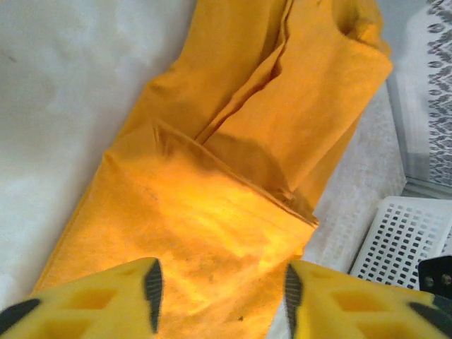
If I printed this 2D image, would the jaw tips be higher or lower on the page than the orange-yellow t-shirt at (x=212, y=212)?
lower

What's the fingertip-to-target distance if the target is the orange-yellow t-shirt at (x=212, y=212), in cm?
6.9 cm

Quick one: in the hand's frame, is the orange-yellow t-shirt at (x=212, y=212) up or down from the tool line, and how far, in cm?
down: 2.0 cm

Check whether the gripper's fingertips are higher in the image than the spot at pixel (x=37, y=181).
no

